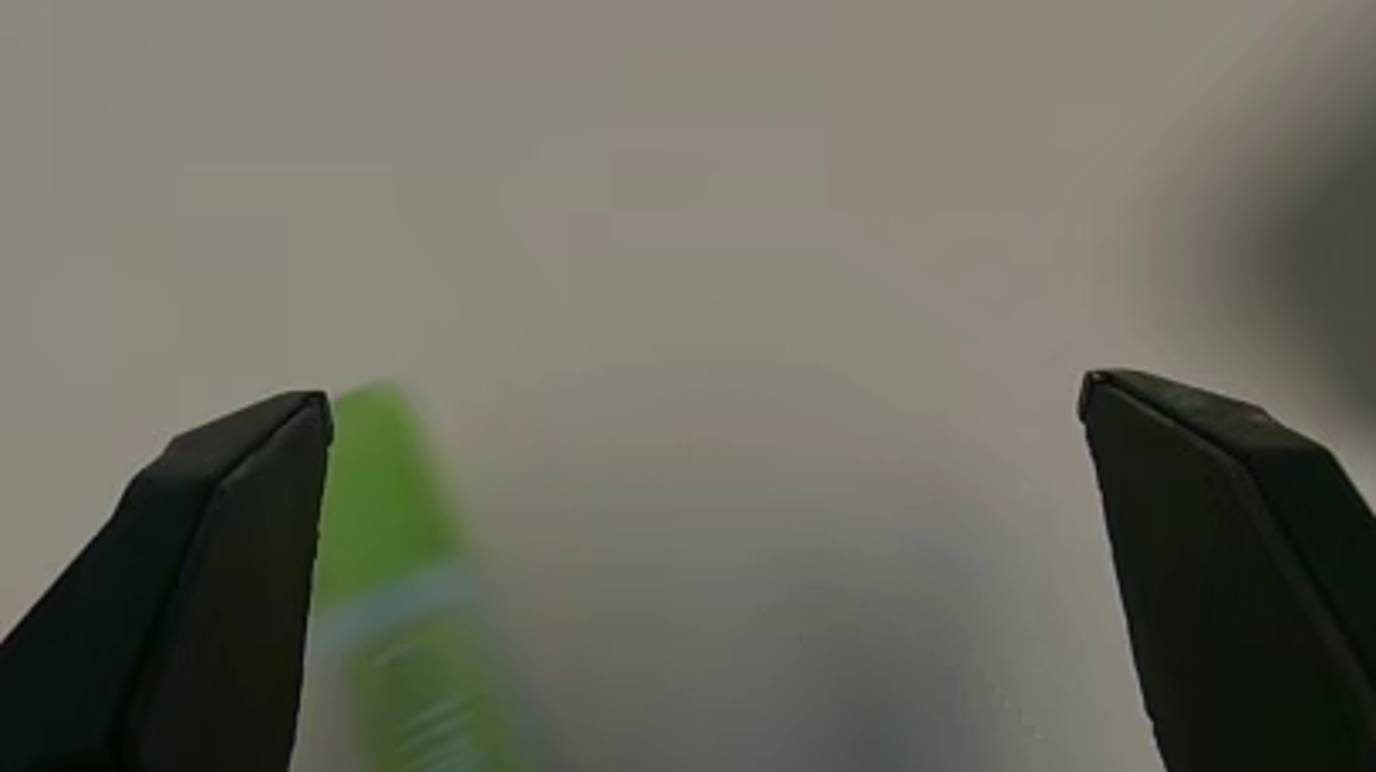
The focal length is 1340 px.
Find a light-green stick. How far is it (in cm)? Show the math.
Position in the image: (419, 665)
Edge pixels: (344, 675), (483, 633)
Apparent span = sqrt((483 - 344)^2 + (675 - 633)^2) = 145 px
Real span: about 2.1 cm
Depth = focal length * real span / apparent span = 1340 * 2.1 / 145 = 19.4 cm
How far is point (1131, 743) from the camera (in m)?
0.184
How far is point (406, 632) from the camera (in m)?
0.199
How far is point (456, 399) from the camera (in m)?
0.219
